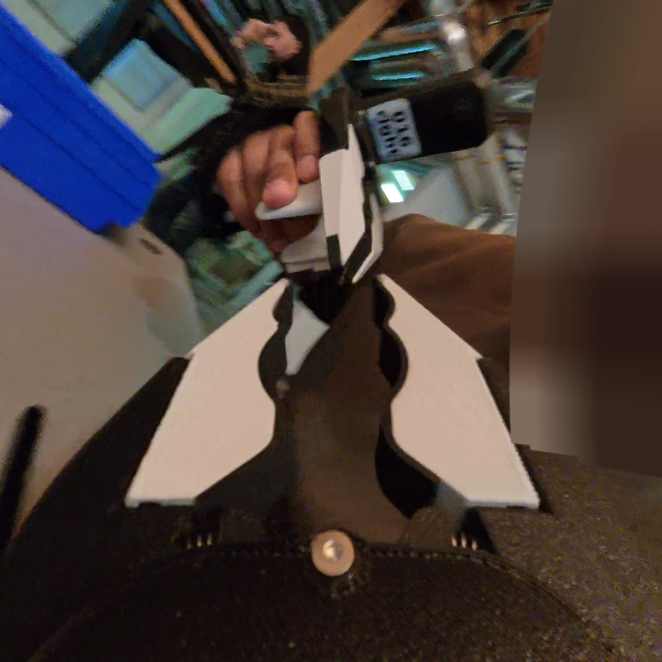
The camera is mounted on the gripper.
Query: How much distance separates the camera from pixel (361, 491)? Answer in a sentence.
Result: The depth at pixel (361, 491) is 239 mm.
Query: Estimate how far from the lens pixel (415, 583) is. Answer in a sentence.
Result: The depth of pixel (415, 583) is 50 mm.
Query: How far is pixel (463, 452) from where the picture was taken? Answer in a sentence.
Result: Pixel (463, 452) sits 71 mm from the camera.
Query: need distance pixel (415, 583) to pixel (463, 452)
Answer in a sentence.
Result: The estimated distance from pixel (463, 452) to pixel (415, 583) is 28 mm.
